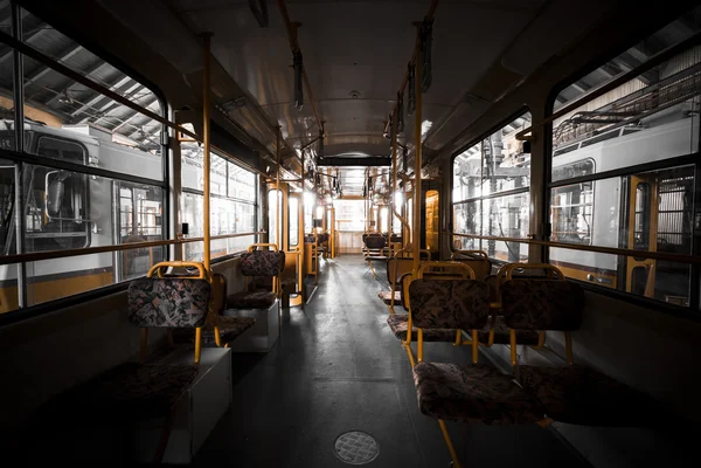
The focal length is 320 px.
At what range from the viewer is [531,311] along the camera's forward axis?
2.10 metres

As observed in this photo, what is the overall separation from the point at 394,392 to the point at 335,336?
1.49 m

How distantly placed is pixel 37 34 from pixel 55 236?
5.89 feet

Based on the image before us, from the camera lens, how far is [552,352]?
2.60 meters

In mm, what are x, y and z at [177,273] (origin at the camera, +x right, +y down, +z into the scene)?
(-1719, 388, 3135)

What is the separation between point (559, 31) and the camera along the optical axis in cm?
219

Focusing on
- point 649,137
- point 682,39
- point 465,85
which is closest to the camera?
point 682,39

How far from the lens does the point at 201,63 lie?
2650mm

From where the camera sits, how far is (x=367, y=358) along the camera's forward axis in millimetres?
3412

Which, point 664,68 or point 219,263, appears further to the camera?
point 219,263

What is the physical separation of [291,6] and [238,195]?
137 inches

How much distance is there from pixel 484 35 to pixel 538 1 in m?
0.41

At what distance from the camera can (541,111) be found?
9.62ft

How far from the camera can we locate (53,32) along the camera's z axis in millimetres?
2180

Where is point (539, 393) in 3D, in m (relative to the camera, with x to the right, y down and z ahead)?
(1.00, 0.85, 1.68)

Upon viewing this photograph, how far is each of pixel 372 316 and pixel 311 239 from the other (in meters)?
3.64

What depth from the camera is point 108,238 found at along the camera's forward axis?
364 cm

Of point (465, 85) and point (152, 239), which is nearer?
point (465, 85)

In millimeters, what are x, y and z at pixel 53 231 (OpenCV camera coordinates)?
(-2861, -28, 3045)

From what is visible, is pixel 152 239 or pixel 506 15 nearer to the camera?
pixel 506 15

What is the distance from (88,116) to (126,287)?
96.7 inches

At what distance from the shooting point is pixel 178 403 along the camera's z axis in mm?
1866

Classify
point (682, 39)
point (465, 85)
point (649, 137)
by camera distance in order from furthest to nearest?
point (465, 85)
point (649, 137)
point (682, 39)
